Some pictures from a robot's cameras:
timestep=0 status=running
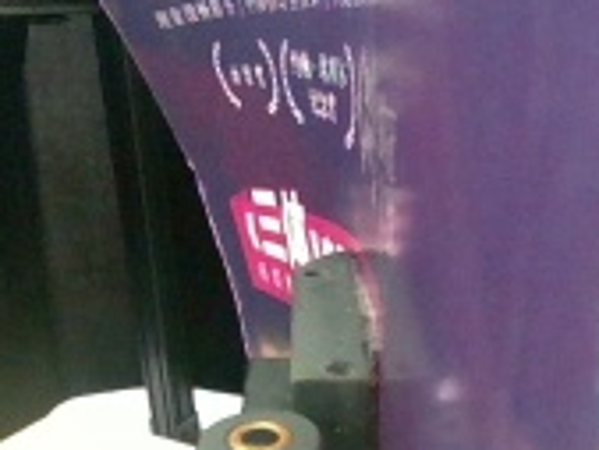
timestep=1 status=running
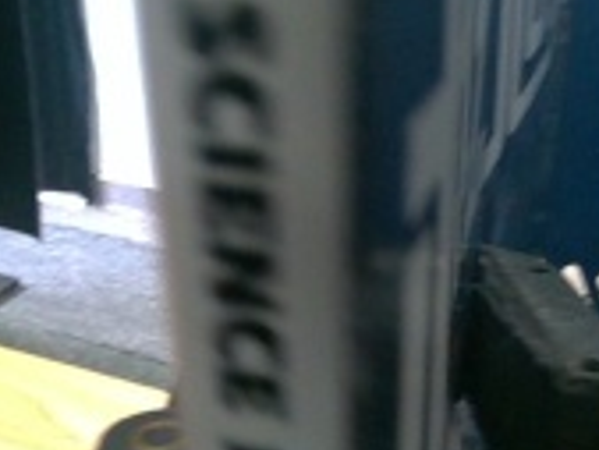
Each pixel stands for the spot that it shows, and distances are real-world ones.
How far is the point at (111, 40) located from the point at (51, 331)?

2.2 feet

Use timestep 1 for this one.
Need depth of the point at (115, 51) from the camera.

5.8 feet

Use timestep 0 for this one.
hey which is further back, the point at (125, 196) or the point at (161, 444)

the point at (125, 196)

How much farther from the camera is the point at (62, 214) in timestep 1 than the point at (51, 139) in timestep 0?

1.1 feet

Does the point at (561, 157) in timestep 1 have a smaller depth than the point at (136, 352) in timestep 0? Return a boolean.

true

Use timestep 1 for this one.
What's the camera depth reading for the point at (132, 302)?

5.2 feet

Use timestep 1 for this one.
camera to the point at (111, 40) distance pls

5.8 feet

